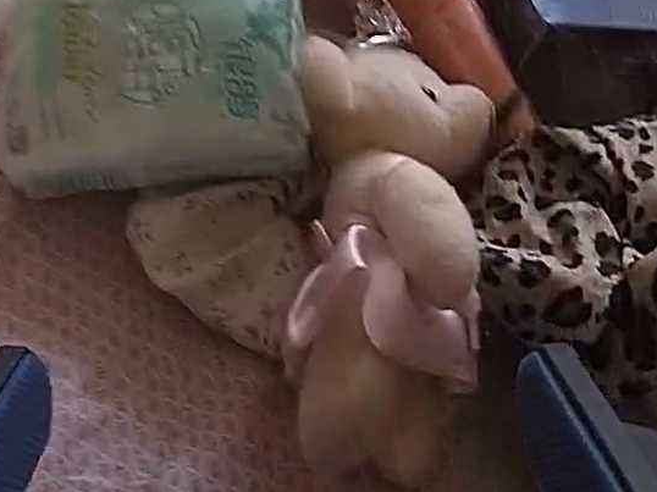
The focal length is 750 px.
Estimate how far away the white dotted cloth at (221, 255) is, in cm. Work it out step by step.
Physical size ≈ 3.6 cm
Edge pixels: (216, 185), (227, 337)
Size in the image = sqrt((227 - 216)^2 + (337 - 185)^2) = 152 px
Depth = focal length * physical size / size in the image = 750 * 3.6 / 152 = 17.8 cm
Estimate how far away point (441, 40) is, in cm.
18.8
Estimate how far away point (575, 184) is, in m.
0.173
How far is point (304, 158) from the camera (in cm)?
16.9
